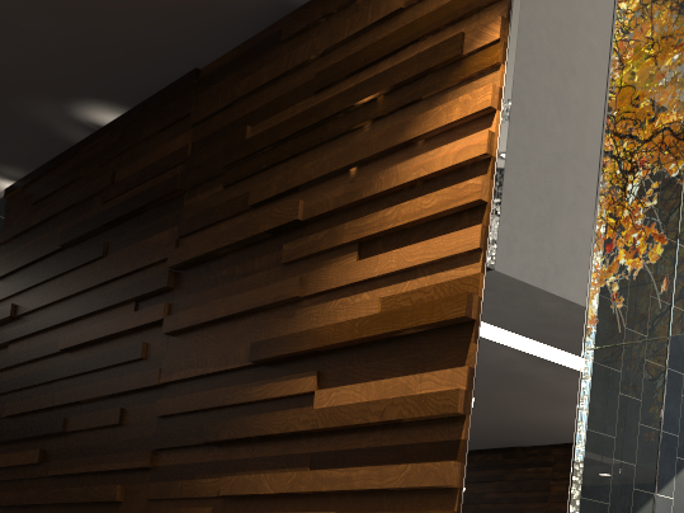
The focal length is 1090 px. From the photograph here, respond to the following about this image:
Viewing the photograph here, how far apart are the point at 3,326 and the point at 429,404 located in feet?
8.62

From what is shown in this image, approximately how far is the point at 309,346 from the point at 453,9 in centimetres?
77

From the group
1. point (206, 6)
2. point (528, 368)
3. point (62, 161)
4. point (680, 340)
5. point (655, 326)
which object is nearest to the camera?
point (528, 368)

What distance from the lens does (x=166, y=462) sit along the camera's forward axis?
303 cm

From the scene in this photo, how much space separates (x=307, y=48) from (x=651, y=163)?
126 cm

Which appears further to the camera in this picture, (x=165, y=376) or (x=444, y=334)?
(x=165, y=376)

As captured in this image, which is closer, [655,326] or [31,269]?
[655,326]

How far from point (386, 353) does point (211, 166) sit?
1.04 m

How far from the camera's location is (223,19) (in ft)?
10.4

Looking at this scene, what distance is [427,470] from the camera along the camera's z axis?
2.10m

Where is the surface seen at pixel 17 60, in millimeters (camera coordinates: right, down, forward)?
(-938, -539, 3574)

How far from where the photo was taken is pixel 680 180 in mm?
3468

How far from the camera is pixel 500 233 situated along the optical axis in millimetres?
2228

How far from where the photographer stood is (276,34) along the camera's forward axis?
312 cm

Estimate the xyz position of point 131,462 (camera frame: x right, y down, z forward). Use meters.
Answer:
(-0.61, 0.58, 3.16)

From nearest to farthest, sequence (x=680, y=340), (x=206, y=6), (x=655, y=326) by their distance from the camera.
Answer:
(x=206, y=6) < (x=655, y=326) < (x=680, y=340)

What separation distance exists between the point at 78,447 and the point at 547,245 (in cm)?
187

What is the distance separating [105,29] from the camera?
3322mm

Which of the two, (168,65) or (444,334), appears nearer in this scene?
(444,334)

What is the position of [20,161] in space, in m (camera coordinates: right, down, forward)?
(-1.16, -0.31, 4.34)

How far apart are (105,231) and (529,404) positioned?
1.95m

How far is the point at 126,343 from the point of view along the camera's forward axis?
3.42 metres

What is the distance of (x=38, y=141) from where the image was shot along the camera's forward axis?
13.6 feet
